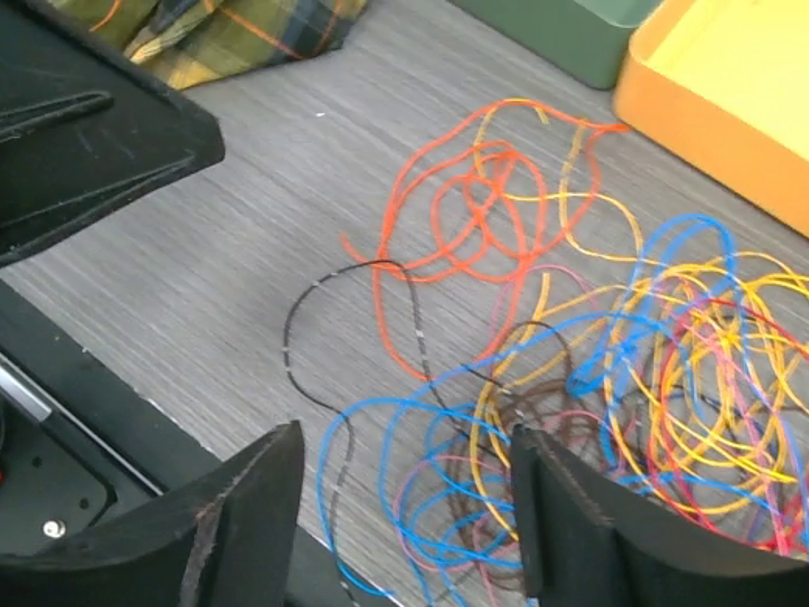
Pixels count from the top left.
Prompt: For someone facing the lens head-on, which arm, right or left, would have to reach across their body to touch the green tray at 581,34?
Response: right

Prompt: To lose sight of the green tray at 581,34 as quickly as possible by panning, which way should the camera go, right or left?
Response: left

